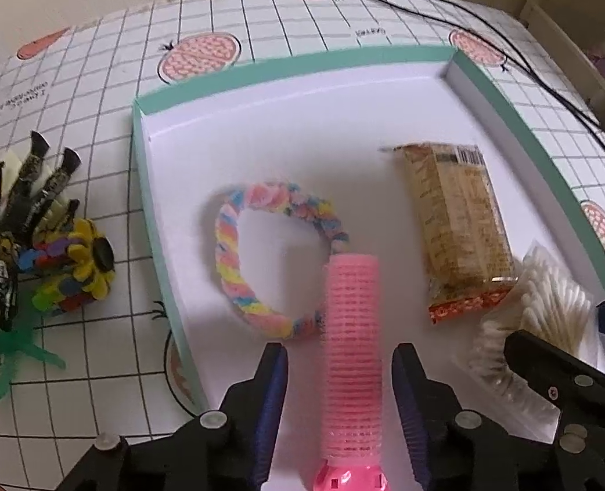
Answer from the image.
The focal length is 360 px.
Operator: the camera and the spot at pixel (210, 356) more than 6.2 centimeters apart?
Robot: Yep
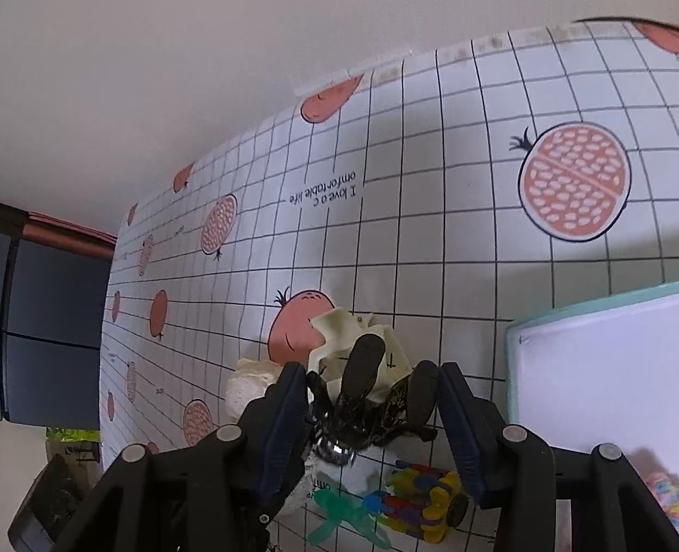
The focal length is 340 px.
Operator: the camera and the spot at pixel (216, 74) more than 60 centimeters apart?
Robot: Nope
